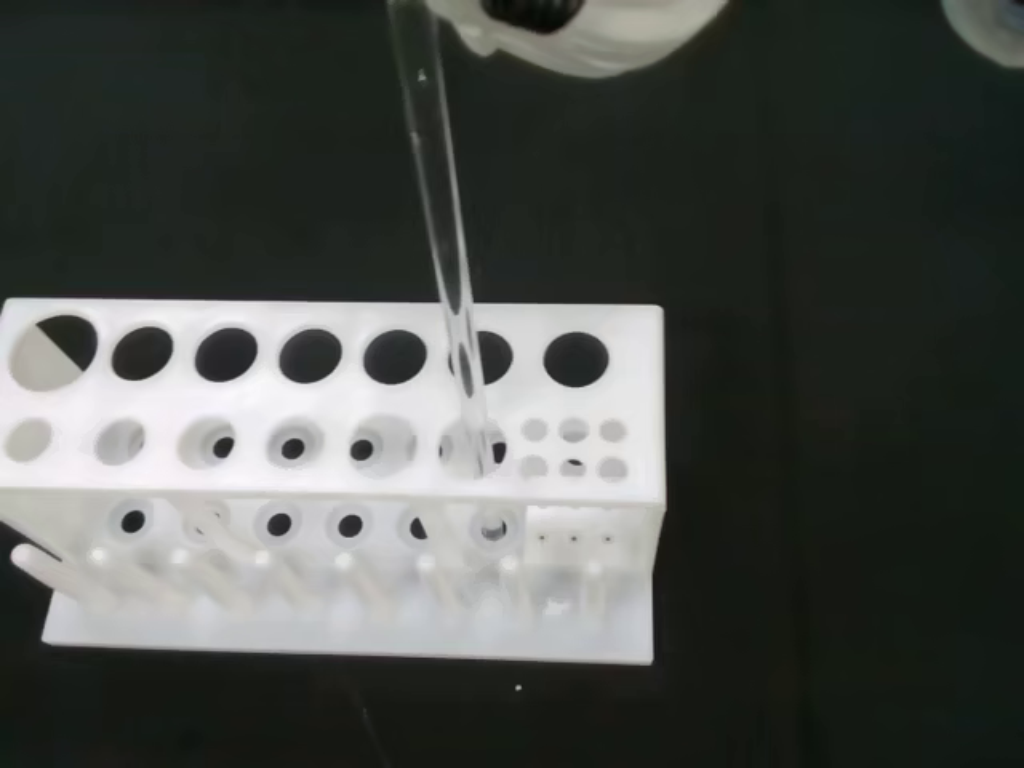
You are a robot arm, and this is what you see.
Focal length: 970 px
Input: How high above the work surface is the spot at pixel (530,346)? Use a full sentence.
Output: The spot at pixel (530,346) is 8.8cm above the work surface.
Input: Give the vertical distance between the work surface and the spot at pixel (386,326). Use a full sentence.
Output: Relative to the work surface, the height of the spot at pixel (386,326) is 8.8cm.
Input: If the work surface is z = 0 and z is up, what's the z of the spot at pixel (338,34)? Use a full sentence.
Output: The spot at pixel (338,34) is 0.0cm above the work surface.
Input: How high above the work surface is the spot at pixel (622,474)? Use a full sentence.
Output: Measured up from the work surface, the spot at pixel (622,474) is at 8.7cm.
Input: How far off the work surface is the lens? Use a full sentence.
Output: The lens's height over the work surface is 37.5cm.
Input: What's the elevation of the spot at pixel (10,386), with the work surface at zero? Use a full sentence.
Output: Measured up from the work surface, the spot at pixel (10,386) is at 8.7cm.
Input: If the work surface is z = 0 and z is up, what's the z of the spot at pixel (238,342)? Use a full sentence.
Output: The spot at pixel (238,342) is 7.3cm above the work surface.
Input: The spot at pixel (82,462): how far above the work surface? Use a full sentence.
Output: The spot at pixel (82,462) is 8.7cm above the work surface.
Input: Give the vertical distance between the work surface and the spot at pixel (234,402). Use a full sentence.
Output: Measured up from the work surface, the spot at pixel (234,402) is at 8.8cm.
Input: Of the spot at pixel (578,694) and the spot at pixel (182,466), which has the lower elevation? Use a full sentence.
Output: Of the spot at pixel (578,694) and the spot at pixel (182,466), the spot at pixel (578,694) is lower.
